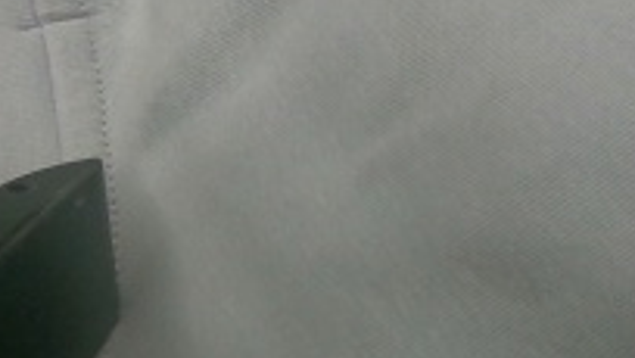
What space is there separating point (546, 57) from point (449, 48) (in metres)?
0.02

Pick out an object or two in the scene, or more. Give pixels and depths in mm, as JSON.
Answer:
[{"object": "cloth", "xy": [527, 51], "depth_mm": 116}]

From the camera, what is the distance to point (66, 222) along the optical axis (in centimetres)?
8.3

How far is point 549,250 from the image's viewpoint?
102 millimetres

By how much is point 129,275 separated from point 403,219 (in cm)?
4.7

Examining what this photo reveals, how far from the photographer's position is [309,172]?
0.12 meters

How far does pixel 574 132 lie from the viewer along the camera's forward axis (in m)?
0.11

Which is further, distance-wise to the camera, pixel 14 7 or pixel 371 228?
pixel 14 7

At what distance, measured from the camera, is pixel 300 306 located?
107 mm

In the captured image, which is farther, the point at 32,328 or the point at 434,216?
the point at 434,216

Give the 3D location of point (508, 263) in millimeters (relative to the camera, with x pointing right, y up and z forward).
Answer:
(30, -13, 103)

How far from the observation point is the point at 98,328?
0.09 meters

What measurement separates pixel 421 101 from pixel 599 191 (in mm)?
34

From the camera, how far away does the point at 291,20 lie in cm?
12.8

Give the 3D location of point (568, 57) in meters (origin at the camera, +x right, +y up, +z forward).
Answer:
(0.044, 0.021, 0.113)

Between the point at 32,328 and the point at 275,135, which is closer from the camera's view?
the point at 32,328

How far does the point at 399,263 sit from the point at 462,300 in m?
0.01

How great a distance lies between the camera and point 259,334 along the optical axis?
107 mm
